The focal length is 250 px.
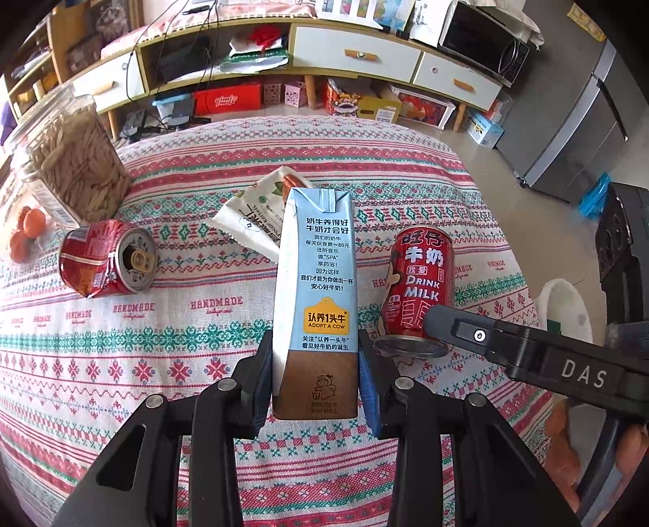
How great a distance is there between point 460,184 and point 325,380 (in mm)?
316

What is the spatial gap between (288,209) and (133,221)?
170mm

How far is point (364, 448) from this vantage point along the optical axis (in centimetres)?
13.7

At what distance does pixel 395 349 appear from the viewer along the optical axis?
148mm

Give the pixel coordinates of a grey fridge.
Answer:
(577, 122)

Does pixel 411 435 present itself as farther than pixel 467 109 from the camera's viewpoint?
No

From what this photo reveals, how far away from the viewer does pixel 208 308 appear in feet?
0.55

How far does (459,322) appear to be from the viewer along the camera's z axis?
0.386 feet

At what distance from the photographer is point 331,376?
94mm

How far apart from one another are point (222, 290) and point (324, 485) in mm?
159

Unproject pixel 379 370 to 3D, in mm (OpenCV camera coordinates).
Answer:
(23, 36, 85)

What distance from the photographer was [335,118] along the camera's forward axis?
29.3cm

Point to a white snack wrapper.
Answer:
(258, 210)

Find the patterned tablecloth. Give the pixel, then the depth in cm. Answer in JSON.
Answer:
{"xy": [122, 365], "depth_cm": 13.2}

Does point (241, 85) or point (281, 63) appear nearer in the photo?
point (281, 63)

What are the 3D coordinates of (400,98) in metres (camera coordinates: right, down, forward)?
(0.366, -0.768, 0.845)

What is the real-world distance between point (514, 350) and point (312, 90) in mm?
1043

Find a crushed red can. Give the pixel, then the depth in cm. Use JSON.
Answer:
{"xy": [107, 257], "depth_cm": 12.8}

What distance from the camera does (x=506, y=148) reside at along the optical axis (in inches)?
36.95

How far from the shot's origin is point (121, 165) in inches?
7.03

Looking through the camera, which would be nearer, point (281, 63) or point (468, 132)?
point (281, 63)
